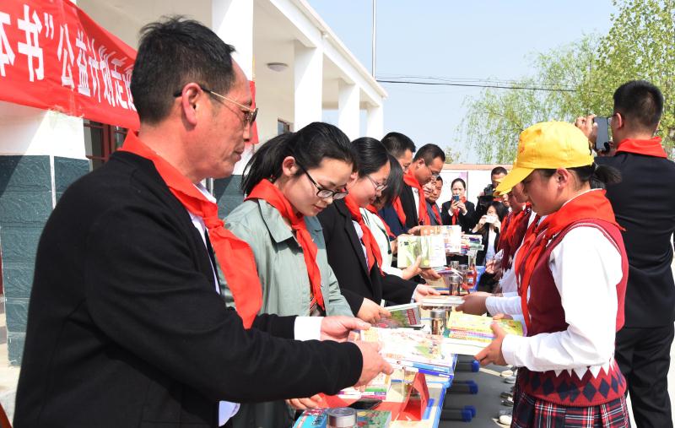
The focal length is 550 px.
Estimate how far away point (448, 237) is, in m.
4.211
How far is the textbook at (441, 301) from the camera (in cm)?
271.3
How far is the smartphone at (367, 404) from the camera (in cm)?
191.4
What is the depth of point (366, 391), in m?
1.846
